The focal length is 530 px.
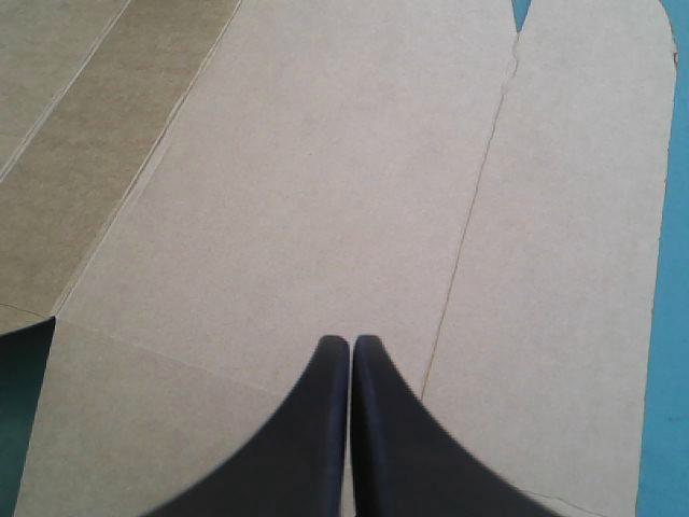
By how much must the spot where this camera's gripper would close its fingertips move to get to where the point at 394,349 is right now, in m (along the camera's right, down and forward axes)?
(0.025, 0.026, 0.144)

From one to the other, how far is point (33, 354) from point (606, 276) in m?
0.296

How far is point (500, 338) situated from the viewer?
10.51 inches

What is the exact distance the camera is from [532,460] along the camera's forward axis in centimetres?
24.2

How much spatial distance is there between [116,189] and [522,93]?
0.835 ft

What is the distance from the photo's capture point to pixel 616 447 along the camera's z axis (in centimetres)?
24.3

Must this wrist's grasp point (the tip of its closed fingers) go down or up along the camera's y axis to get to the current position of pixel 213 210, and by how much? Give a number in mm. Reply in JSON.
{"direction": "up", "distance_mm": 45}

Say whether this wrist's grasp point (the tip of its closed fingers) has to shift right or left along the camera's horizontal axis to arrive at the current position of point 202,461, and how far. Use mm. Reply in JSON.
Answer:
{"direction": "left", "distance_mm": 65}

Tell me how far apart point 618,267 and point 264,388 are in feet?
0.633

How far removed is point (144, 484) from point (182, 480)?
1.7cm

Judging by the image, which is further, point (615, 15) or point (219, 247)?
point (615, 15)

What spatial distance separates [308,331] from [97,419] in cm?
10.8

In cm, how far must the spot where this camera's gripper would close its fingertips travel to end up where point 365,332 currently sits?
14.9

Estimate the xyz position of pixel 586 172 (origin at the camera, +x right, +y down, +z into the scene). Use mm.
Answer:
(140, -35, 309)

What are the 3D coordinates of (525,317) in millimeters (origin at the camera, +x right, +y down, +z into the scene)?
(93, 43, 271)

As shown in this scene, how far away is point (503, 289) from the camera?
10.97 inches

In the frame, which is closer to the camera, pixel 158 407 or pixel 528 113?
pixel 158 407

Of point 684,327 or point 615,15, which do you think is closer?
point 684,327

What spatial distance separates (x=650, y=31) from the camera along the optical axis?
13.93 inches

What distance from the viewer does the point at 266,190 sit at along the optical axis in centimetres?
31.1

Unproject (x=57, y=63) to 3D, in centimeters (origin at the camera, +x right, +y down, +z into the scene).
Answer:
(-19.1, -11.5, 36.1)

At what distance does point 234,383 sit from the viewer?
26.1cm

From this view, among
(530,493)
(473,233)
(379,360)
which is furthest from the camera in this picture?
(473,233)

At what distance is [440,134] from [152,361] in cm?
20.7

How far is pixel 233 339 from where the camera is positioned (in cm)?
27.1

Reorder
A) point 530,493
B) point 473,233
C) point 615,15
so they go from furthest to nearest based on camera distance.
point 615,15 > point 473,233 > point 530,493

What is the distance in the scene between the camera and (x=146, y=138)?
0.330m
